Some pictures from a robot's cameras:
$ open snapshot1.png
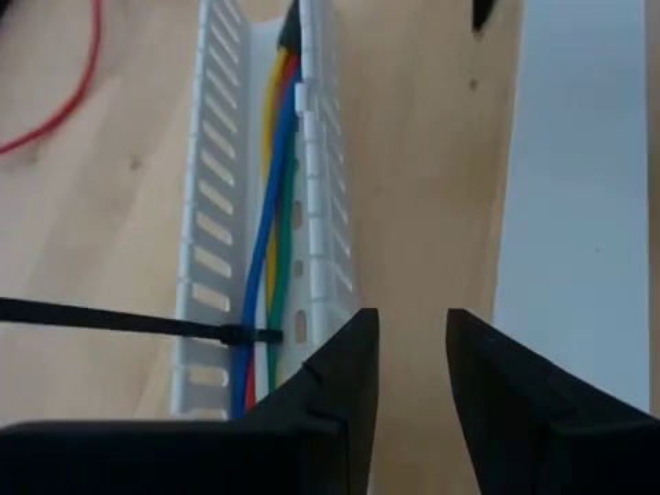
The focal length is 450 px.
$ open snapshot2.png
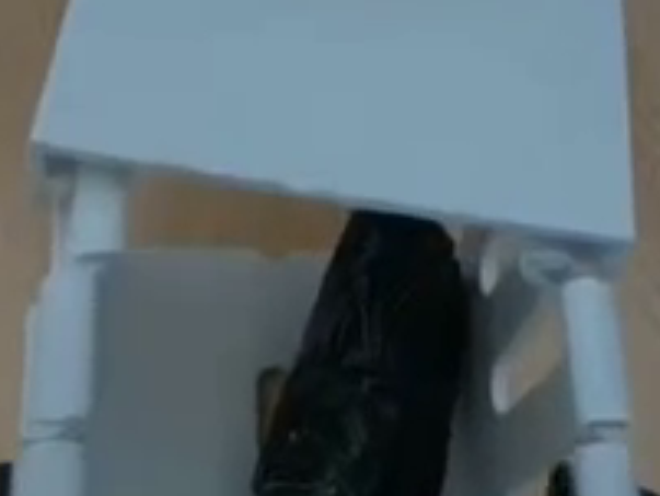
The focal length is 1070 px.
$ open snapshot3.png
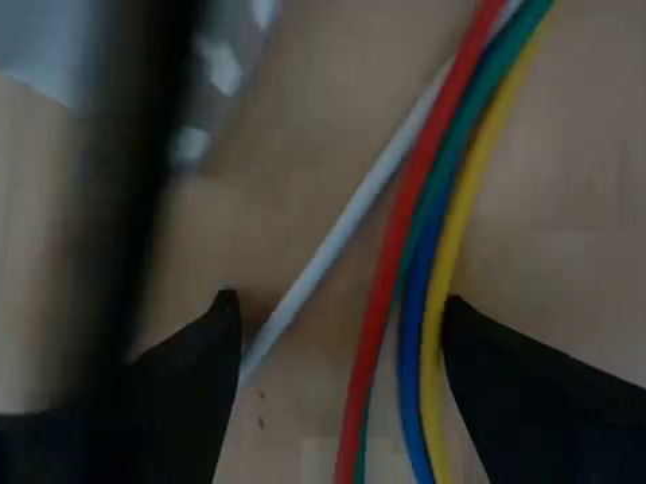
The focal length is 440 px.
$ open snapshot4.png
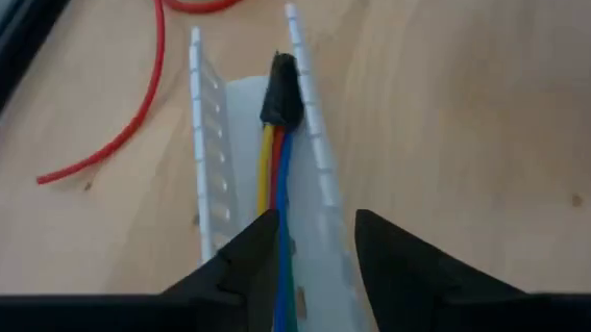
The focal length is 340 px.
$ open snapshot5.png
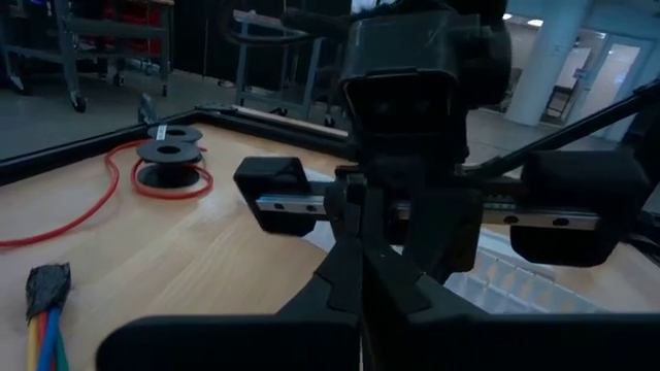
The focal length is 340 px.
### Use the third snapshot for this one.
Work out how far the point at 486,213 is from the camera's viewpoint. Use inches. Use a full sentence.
Relative to the camera, the point at 486,213 sits at a depth of 4.0 in.

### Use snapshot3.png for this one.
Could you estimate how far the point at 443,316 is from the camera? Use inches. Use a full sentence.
From the lens, the point at 443,316 is about 4.2 in away.

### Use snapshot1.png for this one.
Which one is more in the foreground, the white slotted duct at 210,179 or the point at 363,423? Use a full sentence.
Between the white slotted duct at 210,179 and the point at 363,423, the lens is nearest to the point at 363,423.

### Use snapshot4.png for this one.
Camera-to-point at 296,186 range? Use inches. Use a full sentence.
The distance from the camera to the point at 296,186 is 6.5 in.

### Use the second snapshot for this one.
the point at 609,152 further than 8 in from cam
No.

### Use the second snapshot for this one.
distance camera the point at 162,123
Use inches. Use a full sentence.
The z-distance from the camera to the point at 162,123 is 3.3 in.

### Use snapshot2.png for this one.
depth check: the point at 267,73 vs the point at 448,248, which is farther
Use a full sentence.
Between the point at 267,73 and the point at 448,248, the greater distance from the camera belongs to the point at 448,248.

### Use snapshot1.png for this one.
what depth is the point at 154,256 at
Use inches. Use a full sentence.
The distance between the lens and the point at 154,256 is 8.6 in.

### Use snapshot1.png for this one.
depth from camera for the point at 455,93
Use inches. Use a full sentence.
The distance from the camera to the point at 455,93 is 7.9 in.

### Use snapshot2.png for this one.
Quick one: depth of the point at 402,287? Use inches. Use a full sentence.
The camera is separated from the point at 402,287 by 4.1 in.

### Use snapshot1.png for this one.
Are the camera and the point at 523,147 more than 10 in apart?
No.

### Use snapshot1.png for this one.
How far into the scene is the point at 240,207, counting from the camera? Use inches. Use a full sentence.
The distance from the camera to the point at 240,207 is 8.3 in.

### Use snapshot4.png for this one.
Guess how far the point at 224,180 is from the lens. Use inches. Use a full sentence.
The photo places the point at 224,180 at a depth of 6.5 in.

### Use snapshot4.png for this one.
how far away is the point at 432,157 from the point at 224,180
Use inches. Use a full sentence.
The point at 224,180 and the point at 432,157 are 4.0 in apart.

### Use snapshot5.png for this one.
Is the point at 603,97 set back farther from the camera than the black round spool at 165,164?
Yes.

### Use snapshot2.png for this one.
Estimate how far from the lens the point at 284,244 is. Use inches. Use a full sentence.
The distance from the camera to the point at 284,244 comes out to 5.6 in.

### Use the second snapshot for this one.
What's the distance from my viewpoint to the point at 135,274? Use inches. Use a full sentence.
From the look of it, the point at 135,274 is 4.9 in from the camera.

